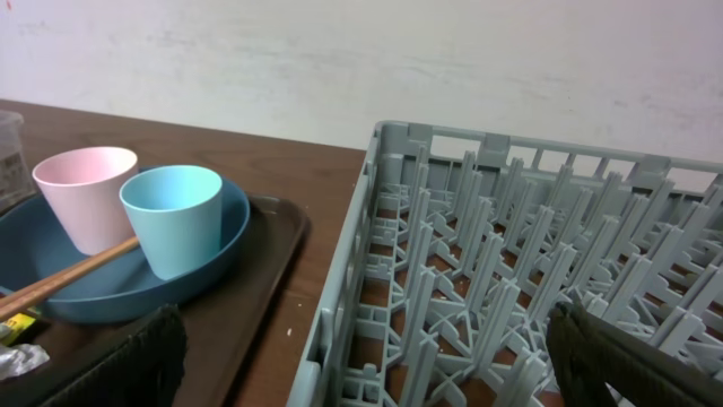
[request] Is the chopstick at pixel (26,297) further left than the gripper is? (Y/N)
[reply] Y
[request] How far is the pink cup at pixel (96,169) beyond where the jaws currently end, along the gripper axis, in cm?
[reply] Approx. 24.9 centimetres
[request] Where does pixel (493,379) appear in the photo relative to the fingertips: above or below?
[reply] Below
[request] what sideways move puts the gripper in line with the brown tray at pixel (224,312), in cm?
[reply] Left by 11.2 centimetres
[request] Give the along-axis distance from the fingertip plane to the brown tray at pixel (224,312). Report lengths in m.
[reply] Approx. 0.166 metres
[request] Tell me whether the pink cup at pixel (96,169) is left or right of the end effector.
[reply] Left
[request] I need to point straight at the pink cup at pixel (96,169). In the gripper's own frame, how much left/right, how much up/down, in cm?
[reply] Left by 24.7 centimetres; down by 4.2 centimetres
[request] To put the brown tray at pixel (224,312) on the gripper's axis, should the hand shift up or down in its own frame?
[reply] Down
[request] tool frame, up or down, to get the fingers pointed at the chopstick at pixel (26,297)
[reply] Down
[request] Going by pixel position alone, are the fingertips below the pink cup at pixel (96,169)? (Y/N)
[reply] Y
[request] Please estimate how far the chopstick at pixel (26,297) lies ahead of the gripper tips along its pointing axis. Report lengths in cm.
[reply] Approx. 10.7 centimetres
